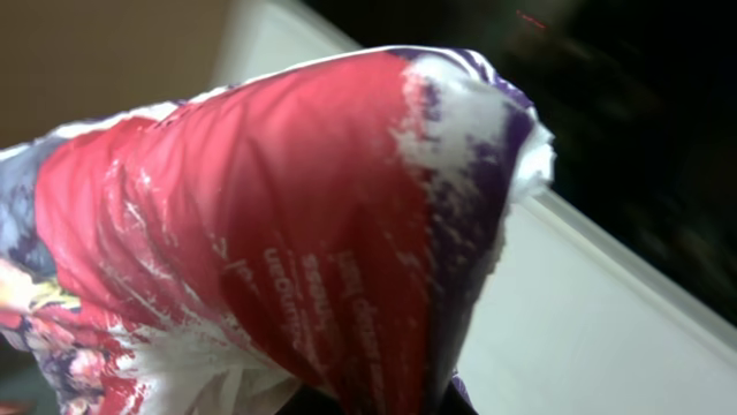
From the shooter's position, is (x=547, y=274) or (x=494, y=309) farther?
(x=494, y=309)

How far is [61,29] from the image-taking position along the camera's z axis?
392 mm

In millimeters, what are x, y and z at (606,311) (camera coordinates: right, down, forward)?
(291, 127, 457)

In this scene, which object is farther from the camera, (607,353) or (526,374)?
(526,374)

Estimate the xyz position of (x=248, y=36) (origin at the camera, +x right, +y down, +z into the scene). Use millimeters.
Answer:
(-185, -260, 562)

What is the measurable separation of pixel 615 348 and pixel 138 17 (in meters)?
0.714

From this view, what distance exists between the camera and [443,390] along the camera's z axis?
0.197ft

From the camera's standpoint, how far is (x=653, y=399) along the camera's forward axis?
0.465 metres

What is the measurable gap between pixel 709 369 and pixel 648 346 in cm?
6.2

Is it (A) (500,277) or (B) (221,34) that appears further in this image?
(B) (221,34)

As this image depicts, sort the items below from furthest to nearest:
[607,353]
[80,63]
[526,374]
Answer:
[526,374]
[607,353]
[80,63]

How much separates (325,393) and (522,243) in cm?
46.3

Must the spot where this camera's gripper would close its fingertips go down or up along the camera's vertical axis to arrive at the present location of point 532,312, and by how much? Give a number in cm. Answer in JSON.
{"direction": "down", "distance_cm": 10.5}

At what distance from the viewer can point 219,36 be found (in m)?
0.550

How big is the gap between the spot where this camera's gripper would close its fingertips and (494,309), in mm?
465

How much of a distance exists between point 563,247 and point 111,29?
0.597 meters

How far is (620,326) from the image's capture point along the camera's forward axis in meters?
0.456

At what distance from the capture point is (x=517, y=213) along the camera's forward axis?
1.538 ft

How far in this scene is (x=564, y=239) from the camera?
1.496 feet

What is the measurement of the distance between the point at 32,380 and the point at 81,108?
0.308 meters

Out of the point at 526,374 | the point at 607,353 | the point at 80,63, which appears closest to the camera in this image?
the point at 80,63

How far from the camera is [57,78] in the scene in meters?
0.419

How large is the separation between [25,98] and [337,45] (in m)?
0.367

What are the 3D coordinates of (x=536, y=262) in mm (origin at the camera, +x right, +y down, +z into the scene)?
(211, 68, 475)

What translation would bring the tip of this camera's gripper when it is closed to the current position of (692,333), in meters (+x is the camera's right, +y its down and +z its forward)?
(0.378, 0.113, 0.338)

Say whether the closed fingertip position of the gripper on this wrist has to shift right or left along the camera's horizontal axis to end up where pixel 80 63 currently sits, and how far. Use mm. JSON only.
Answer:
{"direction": "left", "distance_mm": 334}

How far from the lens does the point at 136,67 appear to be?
0.479 metres
